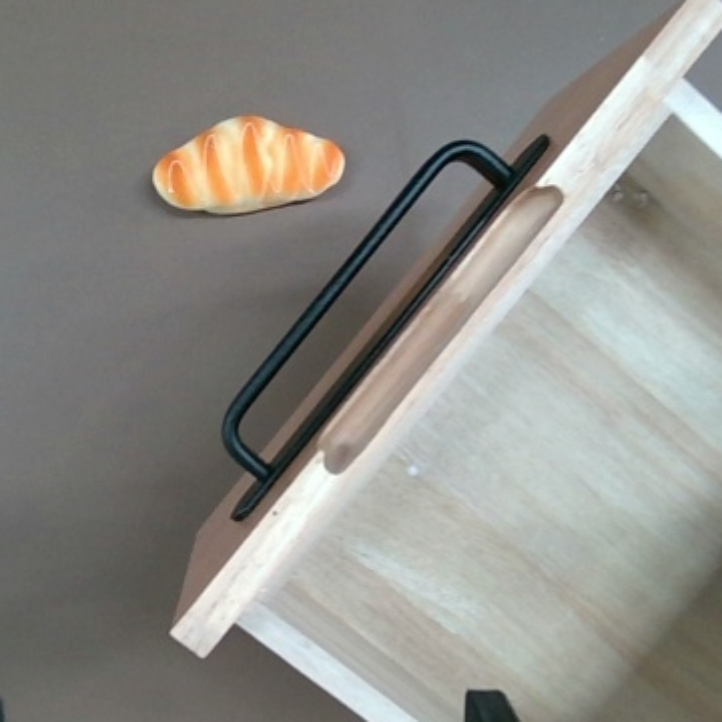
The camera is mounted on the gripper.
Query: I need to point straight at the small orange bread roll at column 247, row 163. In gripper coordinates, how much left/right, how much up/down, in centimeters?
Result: left by 1.4 / up by 16.5
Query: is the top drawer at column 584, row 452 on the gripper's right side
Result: yes
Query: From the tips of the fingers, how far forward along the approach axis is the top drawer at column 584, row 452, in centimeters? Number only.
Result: 23.1
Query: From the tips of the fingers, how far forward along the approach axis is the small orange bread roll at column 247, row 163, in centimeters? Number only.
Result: 40.7
